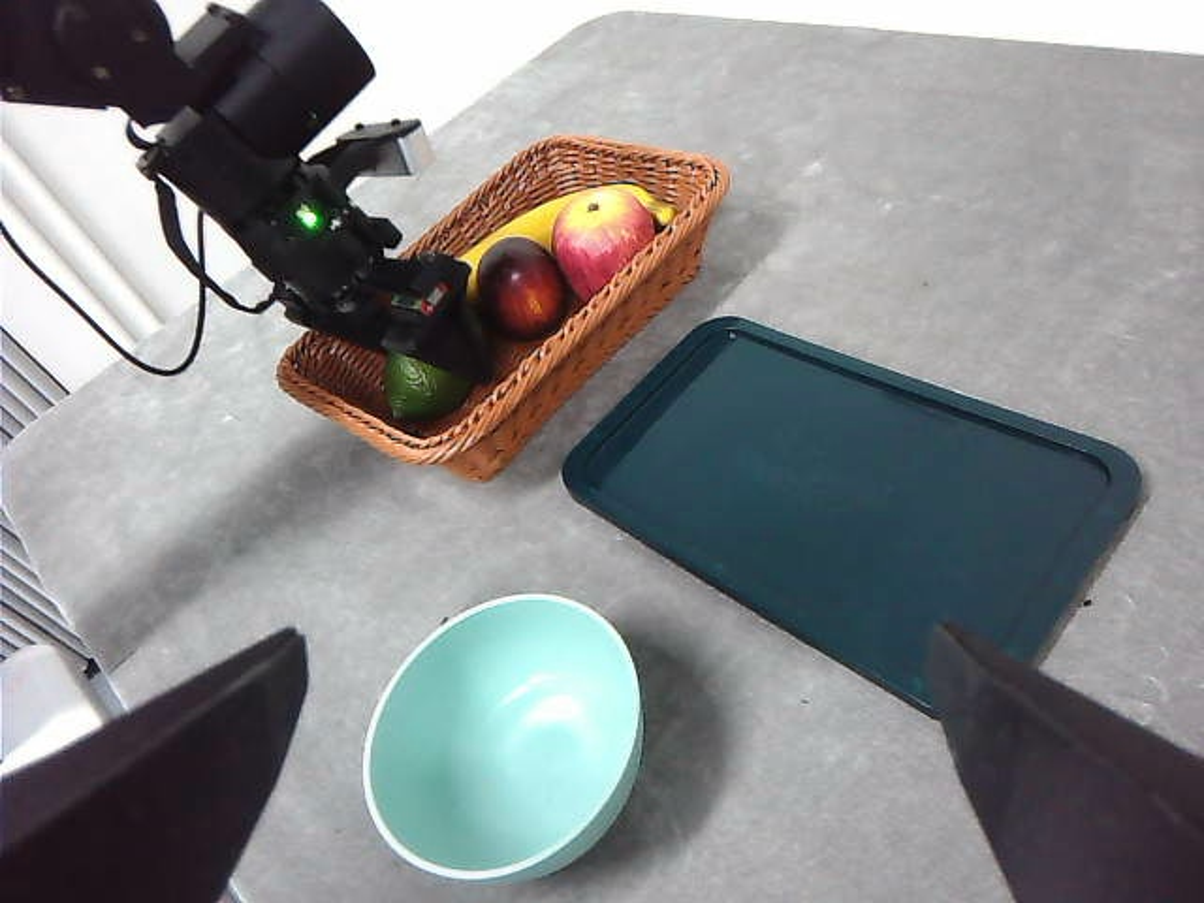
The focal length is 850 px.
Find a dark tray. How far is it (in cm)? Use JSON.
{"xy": [847, 497], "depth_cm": 43.6}
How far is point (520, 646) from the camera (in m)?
0.403
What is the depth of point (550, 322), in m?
0.565
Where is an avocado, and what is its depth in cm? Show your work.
Pixel: (424, 390)
Opposite edges: (384, 381), (454, 408)
Span in pixels = sqrt((454 - 384)**2 + (408 - 381)**2) = 75 px
Physical span ~ 4.7 cm
Depth = focal length * physical span / span in pixels = 850 * 4.7 / 75 = 53.3 cm
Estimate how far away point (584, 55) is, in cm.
90.7
